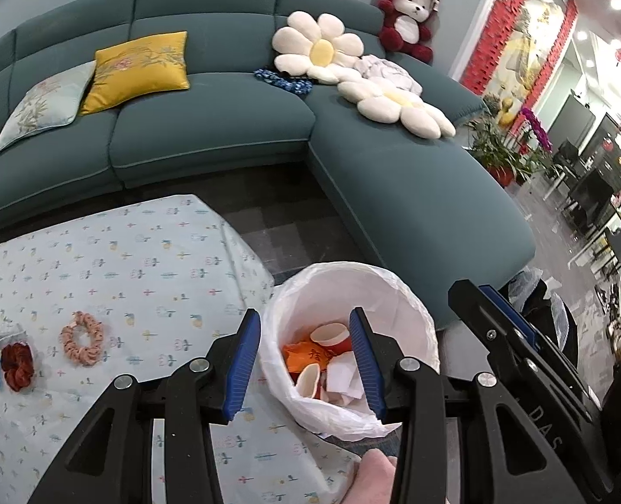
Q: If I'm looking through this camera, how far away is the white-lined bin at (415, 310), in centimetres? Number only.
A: 38.6
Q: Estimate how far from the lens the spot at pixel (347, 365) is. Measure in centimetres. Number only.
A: 44.5
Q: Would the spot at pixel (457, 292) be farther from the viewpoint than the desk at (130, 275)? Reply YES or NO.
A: NO
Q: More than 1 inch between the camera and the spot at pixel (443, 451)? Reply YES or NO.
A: YES
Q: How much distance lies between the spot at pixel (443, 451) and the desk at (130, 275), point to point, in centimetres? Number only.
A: 40.7
